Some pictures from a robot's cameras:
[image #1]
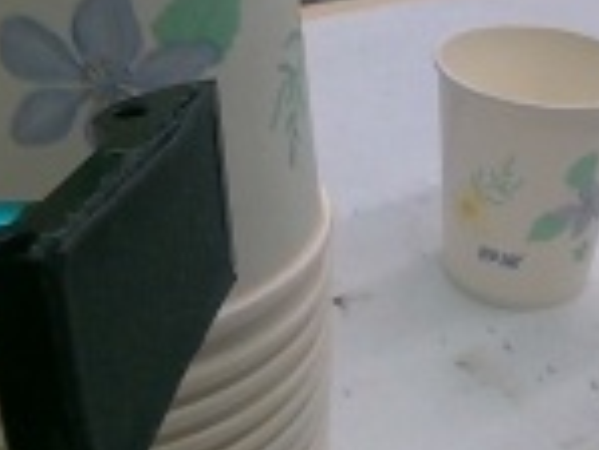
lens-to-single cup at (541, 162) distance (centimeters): 25.6
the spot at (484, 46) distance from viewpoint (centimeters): 30.1
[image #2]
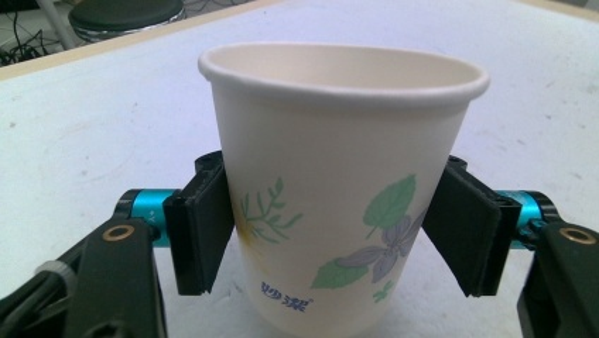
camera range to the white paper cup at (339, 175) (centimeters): 6.0
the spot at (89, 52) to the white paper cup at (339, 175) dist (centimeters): 28.8
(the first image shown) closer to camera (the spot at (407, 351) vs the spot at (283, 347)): spot at (283, 347)
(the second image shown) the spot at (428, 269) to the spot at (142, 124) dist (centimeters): 18.0
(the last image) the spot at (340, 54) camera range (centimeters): 9.7
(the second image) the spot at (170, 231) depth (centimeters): 7.2
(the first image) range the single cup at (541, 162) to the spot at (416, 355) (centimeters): 7.3
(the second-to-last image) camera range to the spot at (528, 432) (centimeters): 24.9
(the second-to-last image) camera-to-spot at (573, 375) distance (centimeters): 26.7
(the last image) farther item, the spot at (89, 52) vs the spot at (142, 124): spot at (89, 52)
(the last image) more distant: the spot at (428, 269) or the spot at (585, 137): spot at (585, 137)
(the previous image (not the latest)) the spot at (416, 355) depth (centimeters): 27.9
